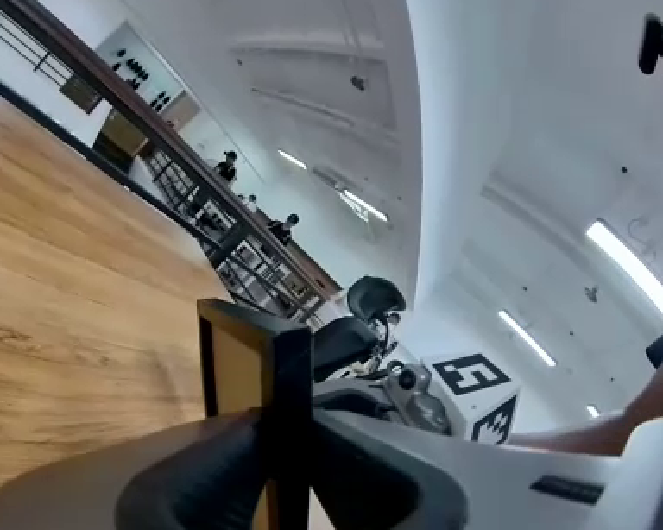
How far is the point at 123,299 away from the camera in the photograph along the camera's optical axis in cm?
29.3

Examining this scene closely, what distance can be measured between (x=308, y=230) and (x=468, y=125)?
405.8 cm

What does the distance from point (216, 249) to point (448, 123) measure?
1851 millimetres

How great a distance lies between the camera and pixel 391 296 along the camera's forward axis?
89.1cm

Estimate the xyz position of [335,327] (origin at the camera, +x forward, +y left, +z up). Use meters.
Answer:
(0.712, -0.015, -0.172)

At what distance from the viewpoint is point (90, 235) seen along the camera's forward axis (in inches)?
12.37

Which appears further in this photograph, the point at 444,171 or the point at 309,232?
the point at 309,232

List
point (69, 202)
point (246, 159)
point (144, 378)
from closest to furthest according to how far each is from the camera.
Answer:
point (144, 378)
point (69, 202)
point (246, 159)

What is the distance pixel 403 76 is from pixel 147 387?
1756 mm

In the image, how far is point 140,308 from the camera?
12.45 inches

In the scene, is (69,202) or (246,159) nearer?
(69,202)

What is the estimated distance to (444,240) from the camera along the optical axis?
12.133 ft

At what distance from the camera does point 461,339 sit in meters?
4.845

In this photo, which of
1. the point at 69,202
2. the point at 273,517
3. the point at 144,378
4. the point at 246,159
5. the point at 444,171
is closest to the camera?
the point at 273,517

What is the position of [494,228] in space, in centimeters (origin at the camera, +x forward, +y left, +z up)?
(363.4, -238.9, 54.6)

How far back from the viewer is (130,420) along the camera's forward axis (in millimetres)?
172

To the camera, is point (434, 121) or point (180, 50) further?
point (180, 50)

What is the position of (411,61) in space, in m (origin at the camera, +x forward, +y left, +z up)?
(1.204, -0.458, 1.067)

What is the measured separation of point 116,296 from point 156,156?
5834mm

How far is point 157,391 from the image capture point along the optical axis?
0.233m

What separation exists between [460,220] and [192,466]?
13.362ft

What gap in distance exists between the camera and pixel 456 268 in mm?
5298

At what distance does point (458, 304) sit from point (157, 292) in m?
5.757
